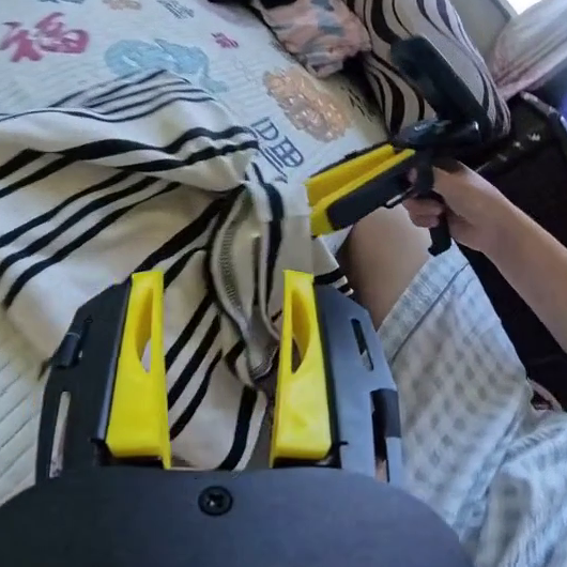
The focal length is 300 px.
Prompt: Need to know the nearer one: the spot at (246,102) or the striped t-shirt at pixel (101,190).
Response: The striped t-shirt at pixel (101,190)

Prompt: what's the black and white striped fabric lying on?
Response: It's lying on a bed with a white cover that has colorful designs and Chinese characters.

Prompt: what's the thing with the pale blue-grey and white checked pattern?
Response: the person's shorts

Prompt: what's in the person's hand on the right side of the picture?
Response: a black and yellow handheld gripper

